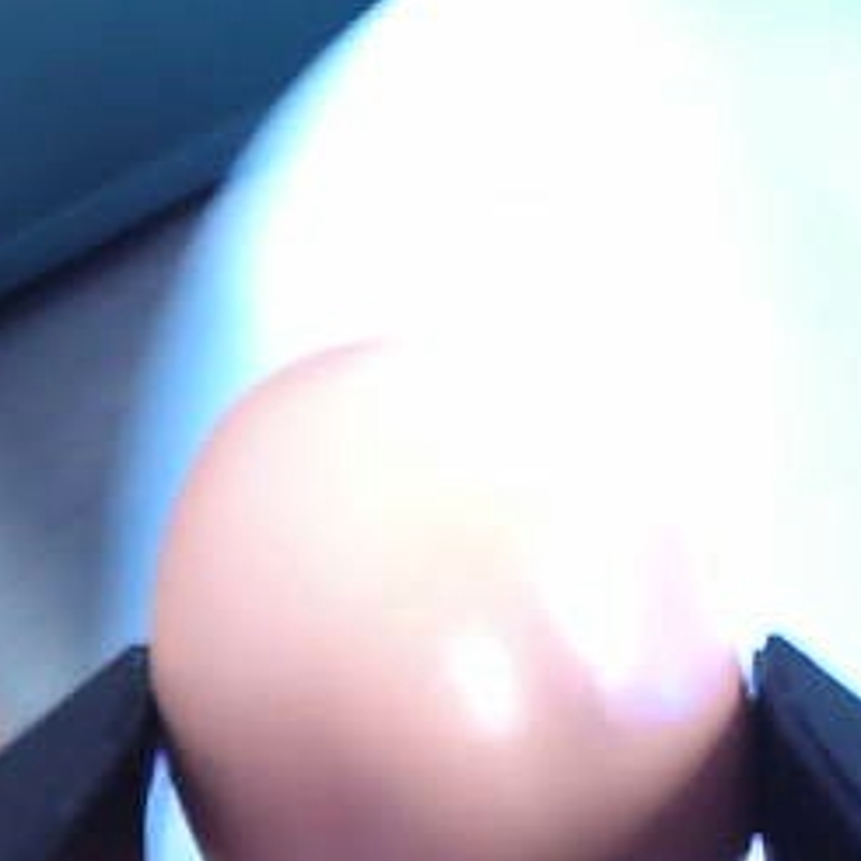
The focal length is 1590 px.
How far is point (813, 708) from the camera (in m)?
0.113
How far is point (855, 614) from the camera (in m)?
0.327
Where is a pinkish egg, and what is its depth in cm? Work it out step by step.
Pixel: (456, 705)
Edge pixels: (191, 814), (704, 606)
Size in the image = sqrt((704 - 191)^2 + (814 - 606)^2) = 554 px
Real size ≈ 3.9 cm
Depth = focal length * real size / size in the image = 1590 * 3.9 / 554 = 11.2 cm
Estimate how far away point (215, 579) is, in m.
0.111
